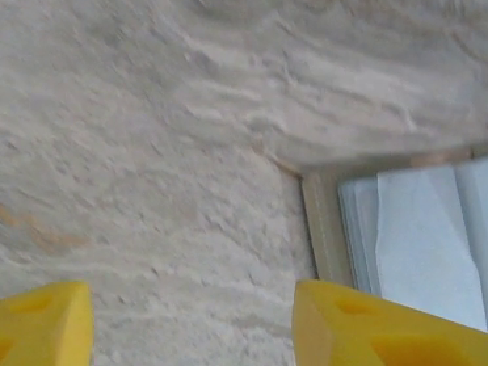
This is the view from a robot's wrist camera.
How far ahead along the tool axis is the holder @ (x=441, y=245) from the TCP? 11.0 centimetres.
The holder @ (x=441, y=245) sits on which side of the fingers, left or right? Right.
